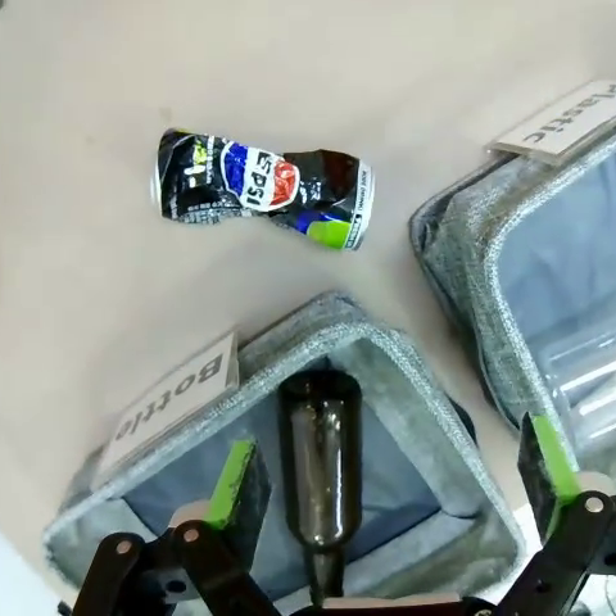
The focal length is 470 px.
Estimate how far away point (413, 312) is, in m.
0.32
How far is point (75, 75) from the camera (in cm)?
27.8
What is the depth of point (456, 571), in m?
0.30
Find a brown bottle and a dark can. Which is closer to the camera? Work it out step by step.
Brown bottle: pixel (322, 476), depth: about 28.1 cm
Dark can: pixel (265, 189), depth: about 25.4 cm
Comparison: 25.4 < 28.1
Closer to the camera: dark can
